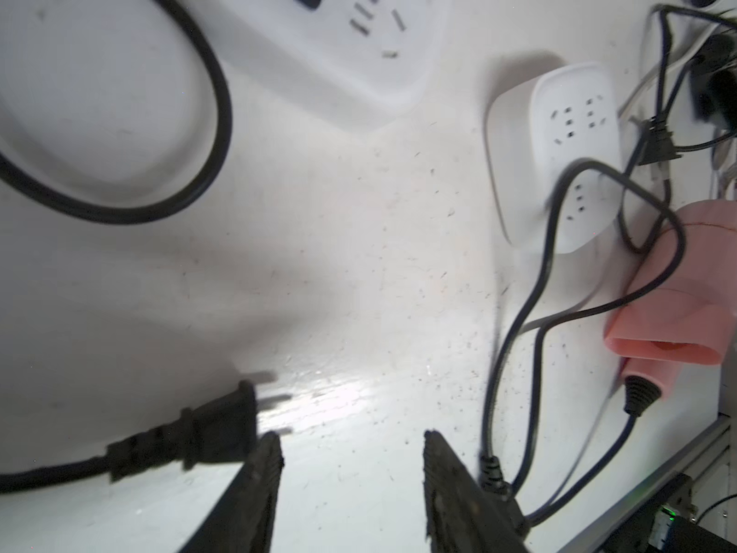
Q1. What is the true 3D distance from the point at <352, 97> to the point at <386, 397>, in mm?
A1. Approximately 131 mm

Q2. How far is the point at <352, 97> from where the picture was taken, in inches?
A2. Approximately 4.4 in

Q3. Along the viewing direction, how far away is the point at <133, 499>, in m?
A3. Approximately 0.107 m

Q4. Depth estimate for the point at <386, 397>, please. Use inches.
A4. Approximately 6.4 in

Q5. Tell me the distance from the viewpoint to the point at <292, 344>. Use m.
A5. Approximately 0.134 m

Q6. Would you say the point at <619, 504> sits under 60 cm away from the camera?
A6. Yes

